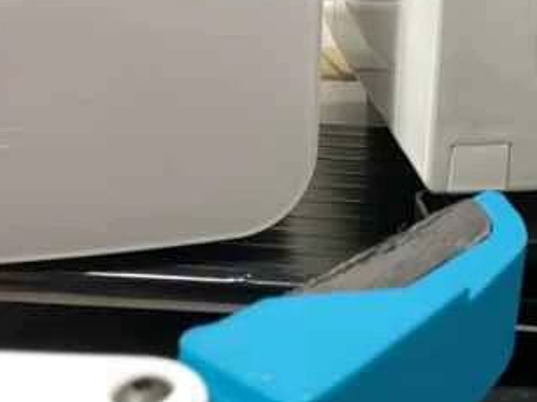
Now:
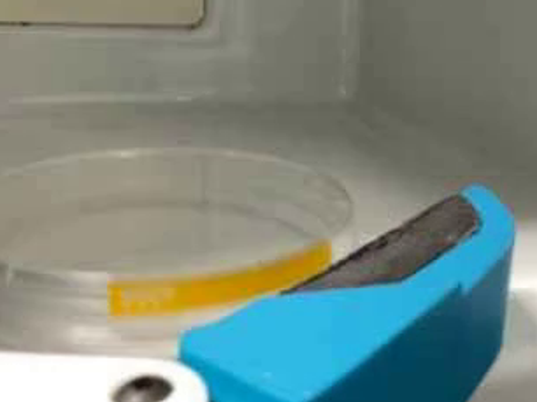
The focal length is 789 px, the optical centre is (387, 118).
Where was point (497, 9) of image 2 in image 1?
out of view
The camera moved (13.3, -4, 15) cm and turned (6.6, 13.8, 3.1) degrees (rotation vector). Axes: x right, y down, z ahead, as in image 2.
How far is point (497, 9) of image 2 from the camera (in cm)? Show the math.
In image 1: out of view, so can't triangulate
Estimated depth: about 30.4 cm
